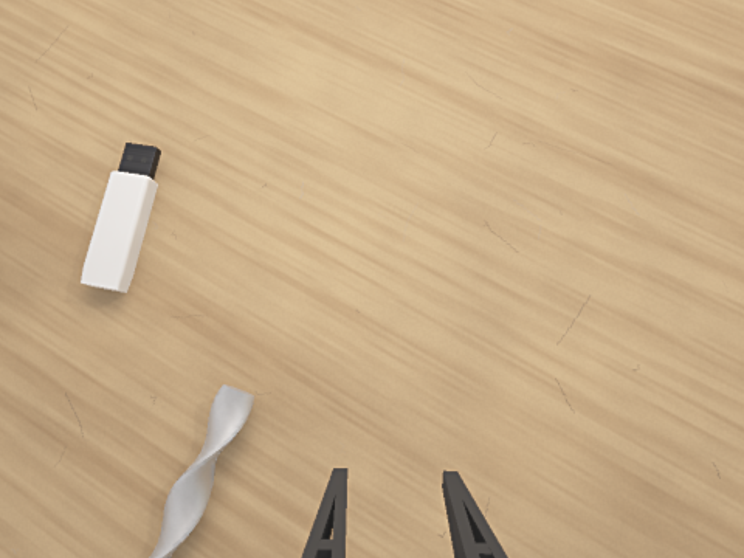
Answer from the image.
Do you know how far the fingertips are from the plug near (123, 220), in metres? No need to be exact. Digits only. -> 0.13
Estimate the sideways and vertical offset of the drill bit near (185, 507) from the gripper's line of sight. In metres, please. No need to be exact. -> 0.06 left, 0.04 down
